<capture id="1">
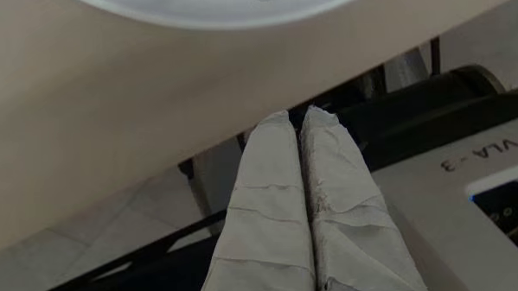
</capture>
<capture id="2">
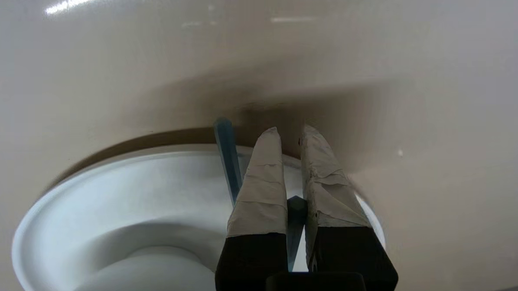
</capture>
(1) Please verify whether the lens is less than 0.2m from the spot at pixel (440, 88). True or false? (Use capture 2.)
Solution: true
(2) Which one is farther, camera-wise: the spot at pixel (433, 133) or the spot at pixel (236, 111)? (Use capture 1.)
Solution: the spot at pixel (433, 133)
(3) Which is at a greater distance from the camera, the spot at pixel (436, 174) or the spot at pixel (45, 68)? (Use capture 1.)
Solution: the spot at pixel (436, 174)
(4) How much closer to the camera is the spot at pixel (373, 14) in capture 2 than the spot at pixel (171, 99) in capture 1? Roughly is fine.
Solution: 0.14m
